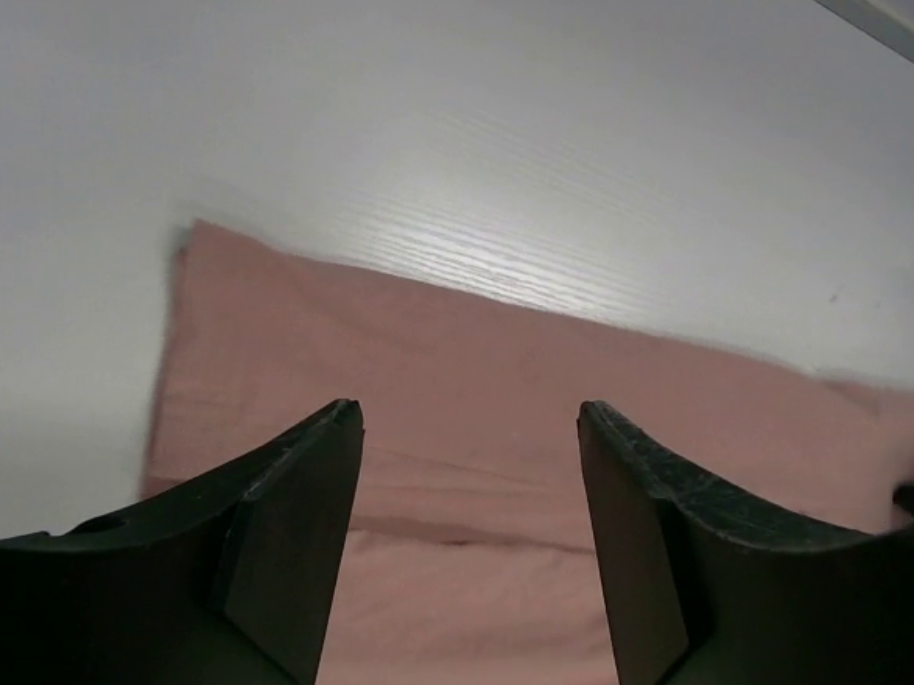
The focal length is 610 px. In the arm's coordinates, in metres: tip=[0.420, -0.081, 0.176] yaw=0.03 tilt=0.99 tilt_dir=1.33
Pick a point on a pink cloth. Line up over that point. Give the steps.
Pink cloth: pixel (472, 386)
Going straight down, the gripper lands at: (356, 391)
Gap right in the image ~ 0.058 m
Gap up in the image ~ 0.001 m
Image right, in the arm's axes = (cos(yaw), sin(yaw)) = (cos(0.03), sin(0.03)) = (1.000, 0.030)
Image up, in the arm's axes = (-sin(yaw), cos(yaw)) = (-0.030, 1.000)
Move = gap right * image right + gap up * image up = 0.058 * (1.000, 0.030) + 0.001 * (-0.030, 1.000) = (0.058, 0.003) m
New position = tip + move = (0.420, -0.081) + (0.058, 0.003) = (0.478, -0.078) m
Length of the move = sqrt(0.058**2 + 0.003**2) = 0.058 m
Lined up already (within 0.02 m)? 0.058 >= 0.02, so no
